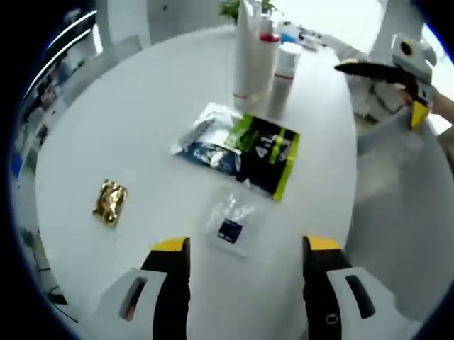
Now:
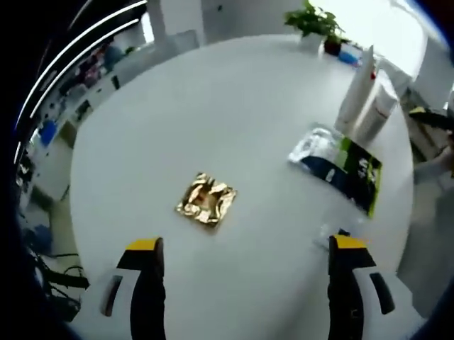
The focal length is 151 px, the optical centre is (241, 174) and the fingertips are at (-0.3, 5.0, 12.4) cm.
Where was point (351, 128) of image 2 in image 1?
[255, 103]
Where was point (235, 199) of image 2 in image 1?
[126, 197]
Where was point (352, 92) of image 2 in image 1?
[236, 60]
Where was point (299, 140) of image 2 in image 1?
[188, 129]
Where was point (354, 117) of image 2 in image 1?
[252, 90]
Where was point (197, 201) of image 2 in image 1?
[104, 203]
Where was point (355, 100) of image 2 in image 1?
[239, 68]
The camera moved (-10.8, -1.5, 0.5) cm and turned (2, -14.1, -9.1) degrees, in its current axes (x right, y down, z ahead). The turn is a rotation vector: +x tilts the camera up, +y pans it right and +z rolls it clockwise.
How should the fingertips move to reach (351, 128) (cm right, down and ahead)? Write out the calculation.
Match in image 1: (255, 103)
Lens distortion: too large to triangulate
Depth by eye ≈ 21.8 cm
Right of the camera ≈ 20.7 cm
Down from the camera ≈ -8.6 cm
Offset = (right, down, depth) − fingertips = (20.7, -8.6, 21.8) − (-0.3, 5.0, 12.4) = (21.0, -13.6, 9.4) cm
Would the fingertips close on that exact spot? no
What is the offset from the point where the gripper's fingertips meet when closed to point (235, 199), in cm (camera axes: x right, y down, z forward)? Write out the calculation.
Match in image 1: (126, 197)
Lens distortion: too large to triangulate
Depth by eye ≈ 18.4 cm
Right of the camera = (x − centre x) × depth / focal length = (235 − 241) × 18.4 / 151 = -0.7 cm
Down from the camera = (y − centre y) × depth / focal length = (199 − 174) × 18.4 / 151 = 3.0 cm
Offset = (right, down, depth) − fingertips = (-0.7, 3.0, 18.4) − (-0.3, 5.0, 12.4) = (-0.4, -2.0, 6.0) cm
Would the fingertips close on that exact spot? no
